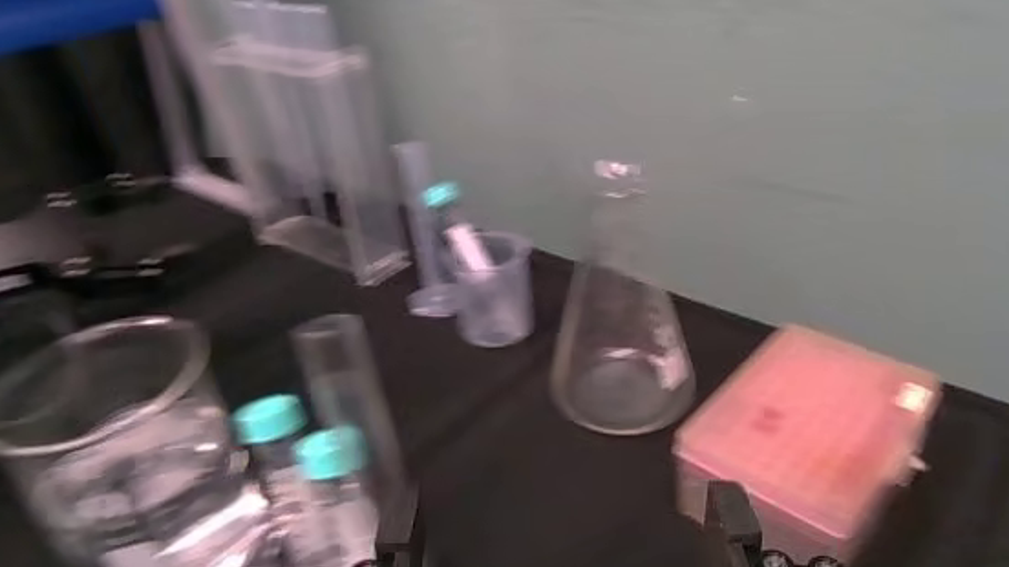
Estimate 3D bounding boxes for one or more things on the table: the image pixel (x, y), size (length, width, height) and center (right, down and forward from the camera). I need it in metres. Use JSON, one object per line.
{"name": "clear plastic tray", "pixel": [817, 428], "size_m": [0.114, 0.089, 0.058], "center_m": [0.155, 0.086, 0.366]}

